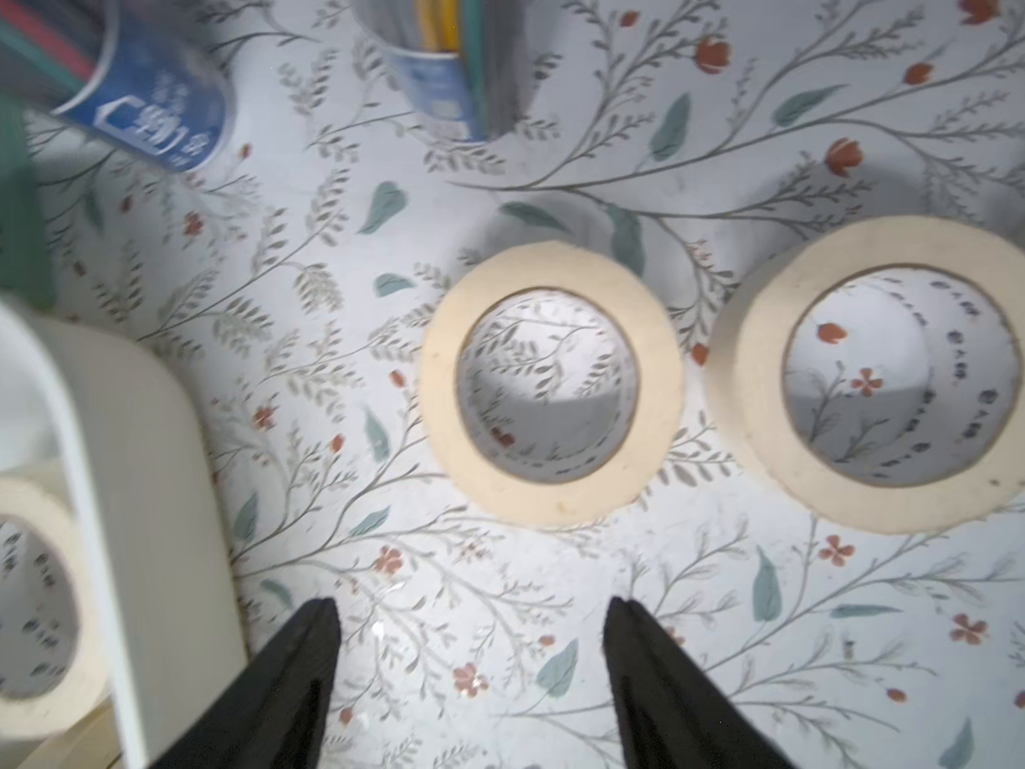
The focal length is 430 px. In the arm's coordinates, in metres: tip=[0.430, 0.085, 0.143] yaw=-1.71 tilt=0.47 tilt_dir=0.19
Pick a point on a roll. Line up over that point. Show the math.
Roll: pixel (906, 318)
Going straight down, the gripper lands at: (515, 491)
Offset right in the picture ≈ 0.176 m
Offset up in the picture ≈ 0.074 m
Picture right, in the arm's axes = (cos(yaw), sin(yaw)) = (cos(-1.71), sin(-1.71)) = (-0.139, -0.990)
Picture up, in the arm's axes = (-sin(yaw), cos(yaw)) = (0.990, -0.139)
Move = offset right × picture right + offset up × picture up = 0.176 × (-0.139, -0.990) + 0.074 × (0.990, -0.139) = (0.049, -0.185) m
Goal = tip + move = (0.430, 0.085) + (0.049, -0.185) = (0.479, -0.100) m
Distance to move = √(0.049² + (-0.185)²) = 0.191 m
Lined up before the move (within 0.02 m)? 0.191 ≥ 0.02, so no
